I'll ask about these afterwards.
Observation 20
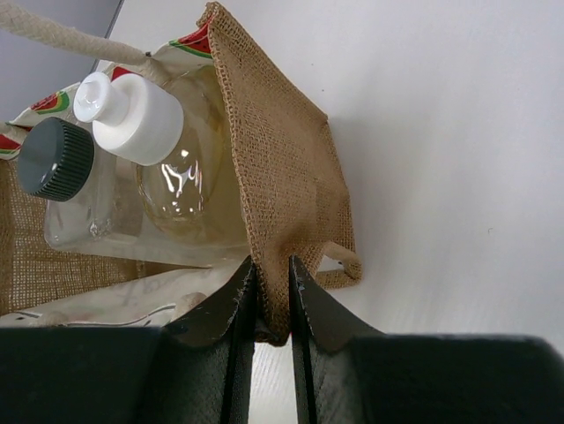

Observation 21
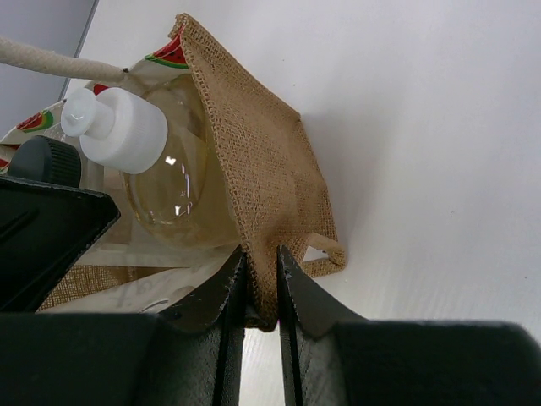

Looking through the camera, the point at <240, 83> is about 17.6 centimeters away.
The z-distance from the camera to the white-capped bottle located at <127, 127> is 11.7 centimeters.
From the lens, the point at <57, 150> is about 14.3 centimeters away.
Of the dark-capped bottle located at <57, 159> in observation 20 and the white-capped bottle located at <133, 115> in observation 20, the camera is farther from the dark-capped bottle.
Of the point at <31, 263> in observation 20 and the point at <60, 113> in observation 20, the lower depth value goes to the point at <60, 113> in observation 20.
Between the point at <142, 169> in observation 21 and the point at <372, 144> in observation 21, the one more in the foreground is the point at <142, 169> in observation 21.
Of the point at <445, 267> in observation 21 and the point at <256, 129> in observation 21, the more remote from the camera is the point at <445, 267> in observation 21.
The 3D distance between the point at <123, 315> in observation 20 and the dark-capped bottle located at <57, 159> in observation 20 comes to 10.3 centimeters.
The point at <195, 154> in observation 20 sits 14.0 centimeters from the camera.
